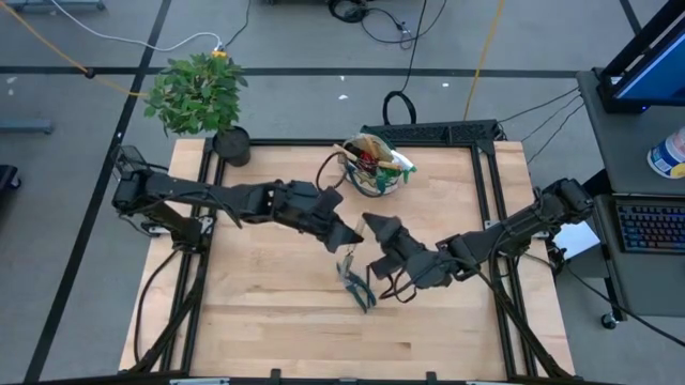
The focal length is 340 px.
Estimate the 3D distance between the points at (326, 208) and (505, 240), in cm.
35.1
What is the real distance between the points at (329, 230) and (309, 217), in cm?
5.5
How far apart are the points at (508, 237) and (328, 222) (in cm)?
35.3
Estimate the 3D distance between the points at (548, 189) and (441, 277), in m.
0.30
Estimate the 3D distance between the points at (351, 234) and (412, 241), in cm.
13.4
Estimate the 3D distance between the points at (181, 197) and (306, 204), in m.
0.24
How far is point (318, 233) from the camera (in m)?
0.73
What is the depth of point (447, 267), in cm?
62.8
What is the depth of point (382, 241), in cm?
63.2
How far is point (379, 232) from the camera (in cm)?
63.6
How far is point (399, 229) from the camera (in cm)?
63.7
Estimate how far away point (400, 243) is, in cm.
68.5
